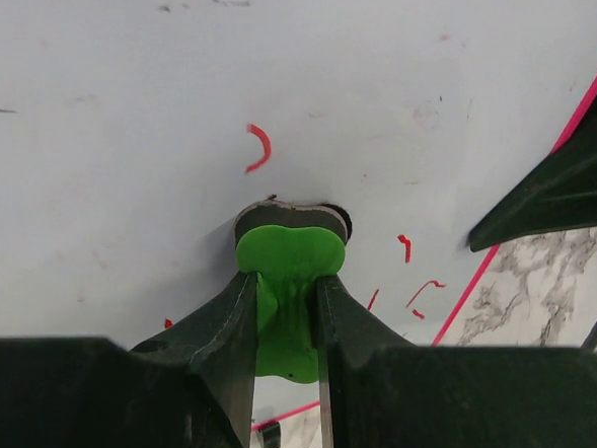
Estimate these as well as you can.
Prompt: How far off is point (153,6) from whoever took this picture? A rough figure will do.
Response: Looking through the camera, point (153,6) is about 9 cm away.

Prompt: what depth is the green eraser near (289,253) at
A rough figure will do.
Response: The green eraser near (289,253) is at a depth of 13 cm.

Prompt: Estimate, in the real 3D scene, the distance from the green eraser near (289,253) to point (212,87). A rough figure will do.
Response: Going straight from the green eraser near (289,253) to point (212,87) covers 6 cm.

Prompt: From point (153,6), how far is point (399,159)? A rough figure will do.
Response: distance from point (153,6) to point (399,159) is roughly 9 cm

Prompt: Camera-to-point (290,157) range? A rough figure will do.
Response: The depth of point (290,157) is 13 cm.

